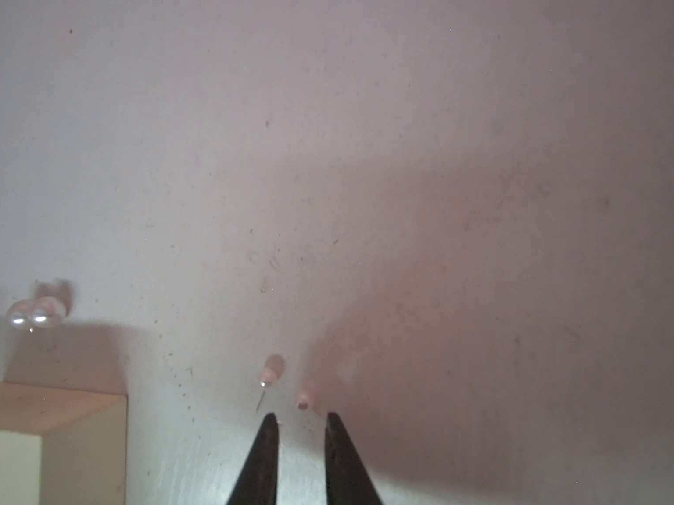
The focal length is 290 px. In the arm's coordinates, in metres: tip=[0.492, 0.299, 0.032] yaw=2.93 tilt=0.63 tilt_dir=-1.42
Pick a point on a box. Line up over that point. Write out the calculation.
Box: pixel (8, 453)
Where the gripper would land: (312, 413)
Gap right in the image ~ -0.095 m
Gap up in the image ~ -0.010 m
Image right, in the arm's axes = (cos(yaw), sin(yaw)) = (cos(2.93), sin(2.93)) = (-0.978, 0.210)
Image up, in the arm's axes = (-sin(yaw), cos(yaw)) = (-0.210, -0.978)
Move = gap right * image right + gap up * image up = -0.095 * (-0.978, 0.210) + (-0.010) * (-0.210, -0.978) = (0.095, -0.010) m
Goal = tip + move = (0.492, 0.299) + (0.095, -0.010) = (0.587, 0.289) m
Length of the move = sqrt(0.095**2 + (-0.010)**2) = 0.096 m
Lined up before the move (within 0.02 m)? 0.096 >= 0.02, so no
